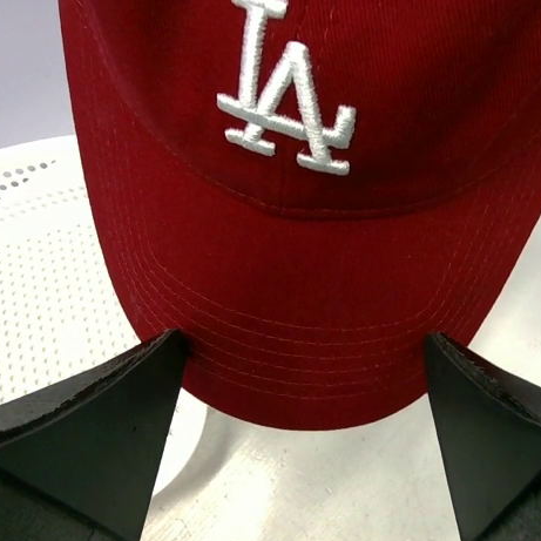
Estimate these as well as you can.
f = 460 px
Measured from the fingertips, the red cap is 5.9 cm away.
